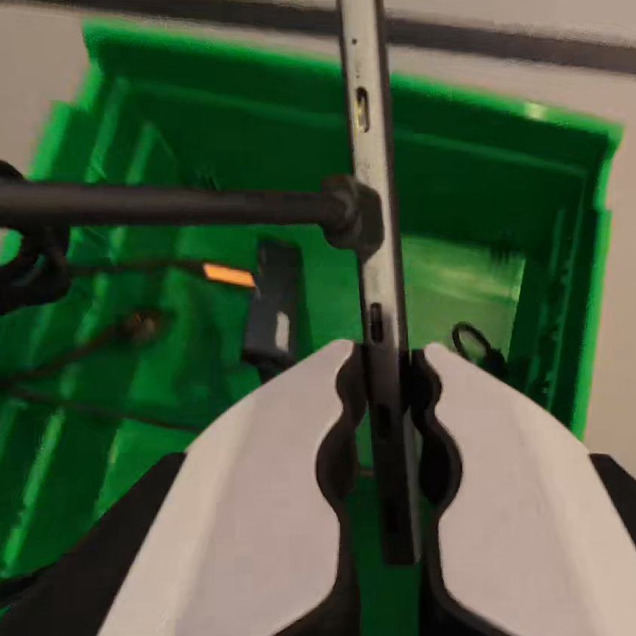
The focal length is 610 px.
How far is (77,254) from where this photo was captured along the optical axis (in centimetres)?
27.1

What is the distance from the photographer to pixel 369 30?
131 mm

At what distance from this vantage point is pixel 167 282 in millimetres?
338

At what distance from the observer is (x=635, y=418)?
286 mm
